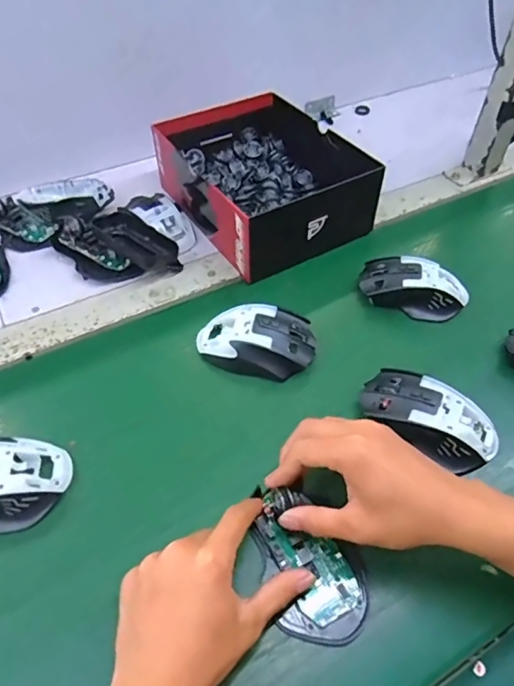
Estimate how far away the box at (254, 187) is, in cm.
61.4
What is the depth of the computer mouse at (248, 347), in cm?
47.5
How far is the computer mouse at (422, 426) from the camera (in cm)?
42.1
